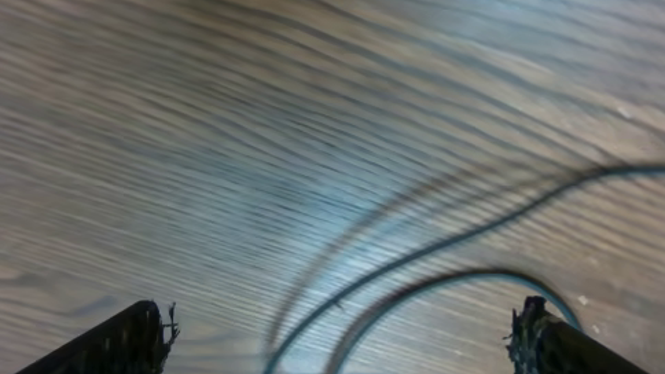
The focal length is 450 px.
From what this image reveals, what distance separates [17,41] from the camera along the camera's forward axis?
0.517 feet

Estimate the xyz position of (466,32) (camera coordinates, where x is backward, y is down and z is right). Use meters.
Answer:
(-0.142, -0.050, 0.044)

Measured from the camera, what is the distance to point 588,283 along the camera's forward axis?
0.19 m

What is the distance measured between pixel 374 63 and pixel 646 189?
0.374 ft

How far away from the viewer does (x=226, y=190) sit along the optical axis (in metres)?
0.18

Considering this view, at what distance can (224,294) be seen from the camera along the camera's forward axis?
0.21 m

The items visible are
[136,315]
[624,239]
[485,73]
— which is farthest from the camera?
[624,239]

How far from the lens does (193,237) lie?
19.5cm

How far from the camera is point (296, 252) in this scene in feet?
0.64

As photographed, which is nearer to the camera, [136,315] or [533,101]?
[136,315]

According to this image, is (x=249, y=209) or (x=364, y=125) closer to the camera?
(x=364, y=125)

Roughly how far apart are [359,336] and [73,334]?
14.6 cm

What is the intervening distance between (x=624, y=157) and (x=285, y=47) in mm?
129

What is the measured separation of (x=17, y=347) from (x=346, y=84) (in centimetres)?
22.8

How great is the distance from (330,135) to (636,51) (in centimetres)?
10.6

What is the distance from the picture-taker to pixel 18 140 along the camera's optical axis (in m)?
0.18

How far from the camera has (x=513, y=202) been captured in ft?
0.57

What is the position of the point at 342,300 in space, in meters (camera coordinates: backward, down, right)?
(-0.206, 0.051, 0.005)

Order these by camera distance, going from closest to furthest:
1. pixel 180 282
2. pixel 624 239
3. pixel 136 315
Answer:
pixel 136 315 → pixel 624 239 → pixel 180 282

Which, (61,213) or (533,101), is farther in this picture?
(61,213)

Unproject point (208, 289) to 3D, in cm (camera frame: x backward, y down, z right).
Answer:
(-21.0, 4.7, -5.7)

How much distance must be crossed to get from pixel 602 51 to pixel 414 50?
62mm

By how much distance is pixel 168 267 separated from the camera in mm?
205
